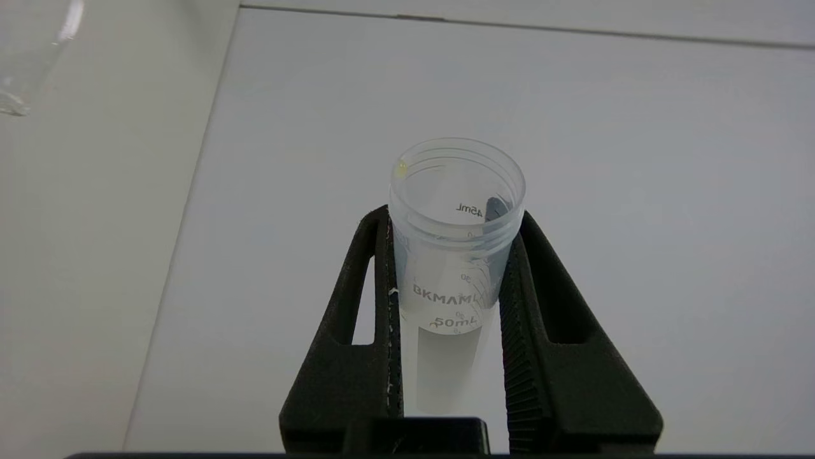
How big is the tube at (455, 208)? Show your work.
Actual size ≈ 7.5 cm
Edge pixels: (442, 335), (463, 138)
Apparent size = √((463 − 442)² + (335 − 138)²) = 198 px
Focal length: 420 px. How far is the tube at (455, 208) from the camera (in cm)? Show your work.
Depth = focal length × actual size / apparent size = 420 × 7.5 / 198 = 15.9 cm
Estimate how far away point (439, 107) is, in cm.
36.1
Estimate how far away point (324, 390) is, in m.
0.099
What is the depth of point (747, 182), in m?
0.343
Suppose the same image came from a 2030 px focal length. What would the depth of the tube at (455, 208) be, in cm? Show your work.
Depth = focal length × actual size / apparent size = 2030 × 7.5 / 198 = 76.9 cm
